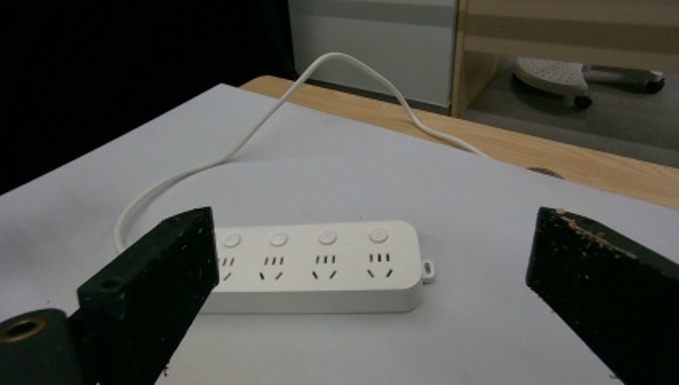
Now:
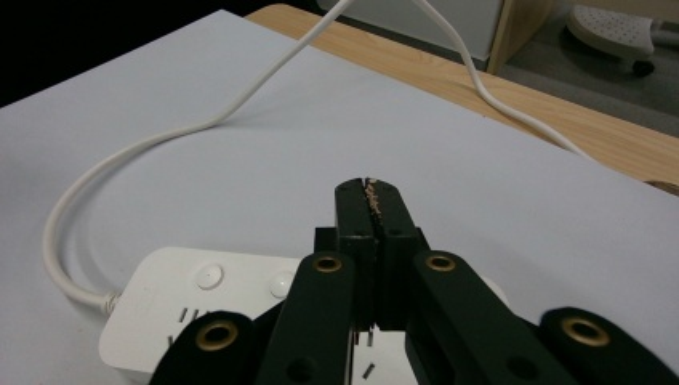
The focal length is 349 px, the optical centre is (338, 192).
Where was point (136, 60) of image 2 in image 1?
[159, 124]
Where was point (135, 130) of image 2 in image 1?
[165, 170]
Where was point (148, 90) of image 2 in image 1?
[171, 144]
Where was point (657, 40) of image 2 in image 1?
[591, 79]
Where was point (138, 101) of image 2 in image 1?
[165, 152]
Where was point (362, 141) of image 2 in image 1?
[330, 161]
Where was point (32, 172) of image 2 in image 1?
[93, 204]
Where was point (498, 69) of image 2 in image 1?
[461, 113]
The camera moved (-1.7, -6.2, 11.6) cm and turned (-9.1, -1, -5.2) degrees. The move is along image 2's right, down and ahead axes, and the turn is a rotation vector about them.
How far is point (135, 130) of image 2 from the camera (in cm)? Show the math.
In image 1: (165, 170)
Lens distortion: small
With the camera's turn undone = (165, 170) rotated by (9.1, 1, 5.2) degrees = (173, 98)
Parallax in x = 173 - 135 = 38 px
Pixels from centre = 173 - 338 = -165 px
Depth = (focal length * move right - pixels from centre * move ahead) / parallax = (349 * (-1.7) - (-165) * 11.6) / 38 = (-593.3 - (-1914)) / 38 = 1320.7 / 38 = 34.8 cm
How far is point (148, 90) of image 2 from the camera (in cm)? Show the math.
In image 1: (171, 144)
Lens distortion: small
With the camera's turn undone = (171, 144) rotated by (9.1, 1, 5.2) degrees = (180, 71)
Parallax in x = 180 - 148 = 32 px
Pixels from centre = 180 - 338 = -158 px
Depth = (focal length * move right - pixels from centre * move ahead) / parallax = (349 * (-1.7) - (-158) * 11.6) / 32 = (-593.3 - (-1832.8)) / 32 = 1239.5 / 32 = 38.7 cm
